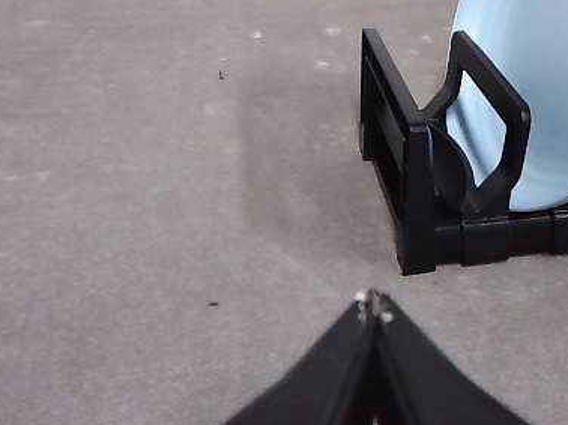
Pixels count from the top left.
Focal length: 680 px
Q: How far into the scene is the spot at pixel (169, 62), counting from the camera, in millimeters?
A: 533
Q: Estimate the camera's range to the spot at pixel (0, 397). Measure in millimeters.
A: 277
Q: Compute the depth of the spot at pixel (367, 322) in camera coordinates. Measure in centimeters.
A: 11.5
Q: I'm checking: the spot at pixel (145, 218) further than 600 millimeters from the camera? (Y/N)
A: N
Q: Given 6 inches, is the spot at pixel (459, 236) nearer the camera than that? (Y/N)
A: N
